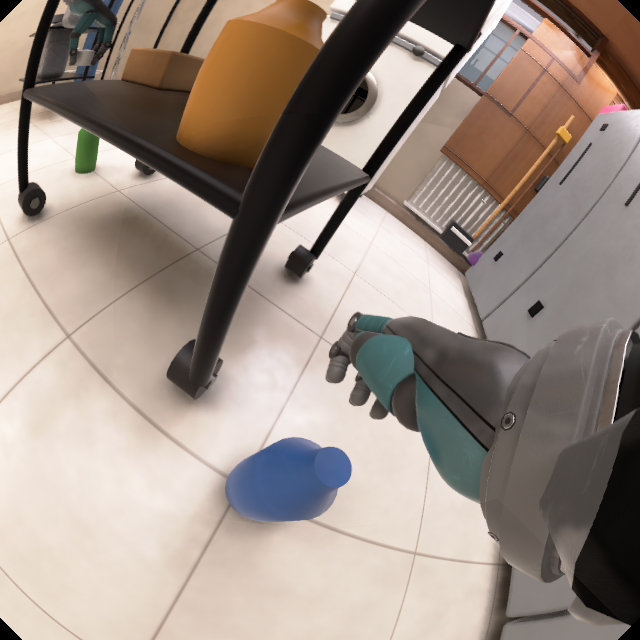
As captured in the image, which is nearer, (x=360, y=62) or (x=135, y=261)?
(x=360, y=62)

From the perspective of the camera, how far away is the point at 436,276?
1.61 m

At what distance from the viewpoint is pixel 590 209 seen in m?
0.73

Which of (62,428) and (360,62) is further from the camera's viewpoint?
(62,428)

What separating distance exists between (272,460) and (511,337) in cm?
119.9

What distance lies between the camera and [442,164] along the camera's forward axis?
1611 mm

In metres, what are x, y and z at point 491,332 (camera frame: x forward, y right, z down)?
(1.157, 0.883, 0.064)

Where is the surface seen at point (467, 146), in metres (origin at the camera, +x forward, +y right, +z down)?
(1.432, 1.087, -1.279)

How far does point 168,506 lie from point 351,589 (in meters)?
0.35

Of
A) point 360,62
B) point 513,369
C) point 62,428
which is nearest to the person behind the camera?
point 513,369

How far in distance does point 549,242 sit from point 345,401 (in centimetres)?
138.4

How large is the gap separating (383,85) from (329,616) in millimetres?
1992

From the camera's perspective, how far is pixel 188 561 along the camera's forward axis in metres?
0.23

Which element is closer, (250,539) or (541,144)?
(250,539)

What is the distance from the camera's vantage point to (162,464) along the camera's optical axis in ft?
1.04

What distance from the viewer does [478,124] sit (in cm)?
129.9

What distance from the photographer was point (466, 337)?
8.8cm

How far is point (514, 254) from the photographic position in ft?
4.22

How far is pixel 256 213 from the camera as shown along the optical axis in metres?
0.18

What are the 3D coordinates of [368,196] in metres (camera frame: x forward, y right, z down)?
(2.083, 0.420, -1.069)

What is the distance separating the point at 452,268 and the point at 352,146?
135.5 cm

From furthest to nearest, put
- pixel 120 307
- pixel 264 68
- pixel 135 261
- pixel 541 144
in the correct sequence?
pixel 541 144
pixel 135 261
pixel 120 307
pixel 264 68

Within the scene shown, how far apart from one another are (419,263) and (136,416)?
1641 mm
